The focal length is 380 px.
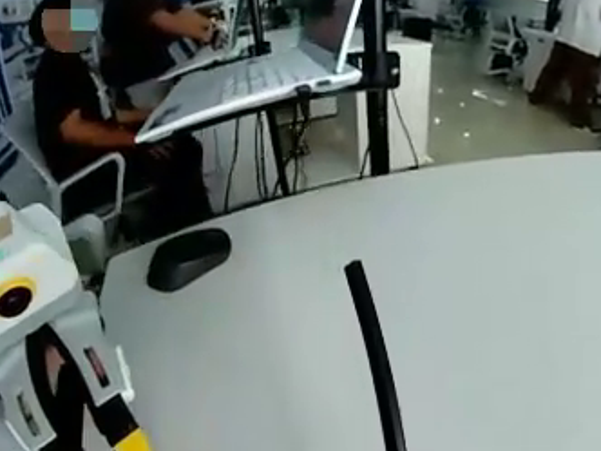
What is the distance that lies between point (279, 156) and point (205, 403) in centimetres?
132.9

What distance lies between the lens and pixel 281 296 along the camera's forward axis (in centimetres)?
35.1

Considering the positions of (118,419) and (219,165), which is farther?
(219,165)

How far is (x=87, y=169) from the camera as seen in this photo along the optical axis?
122.5 cm

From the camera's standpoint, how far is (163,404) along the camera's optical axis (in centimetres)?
27.5

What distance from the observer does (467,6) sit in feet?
14.446

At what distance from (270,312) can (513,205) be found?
318mm

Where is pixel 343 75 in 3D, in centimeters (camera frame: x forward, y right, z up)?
(41.1, 3.9, 17.1)

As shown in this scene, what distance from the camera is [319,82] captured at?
16.07 inches

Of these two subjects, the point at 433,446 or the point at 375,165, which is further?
the point at 375,165

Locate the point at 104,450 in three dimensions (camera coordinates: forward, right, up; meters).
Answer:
(0.246, -0.173, -0.164)

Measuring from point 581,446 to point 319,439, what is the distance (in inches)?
7.44

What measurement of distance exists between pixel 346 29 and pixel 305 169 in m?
1.789

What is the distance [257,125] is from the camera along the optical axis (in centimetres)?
159.1

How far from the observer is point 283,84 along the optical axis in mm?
422

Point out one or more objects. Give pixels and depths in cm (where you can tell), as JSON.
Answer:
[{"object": "table", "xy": [576, 323], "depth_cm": 26.5}, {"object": "cable", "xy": [381, 377]}]

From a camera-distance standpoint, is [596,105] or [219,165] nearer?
[219,165]

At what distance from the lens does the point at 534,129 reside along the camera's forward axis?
8.233ft
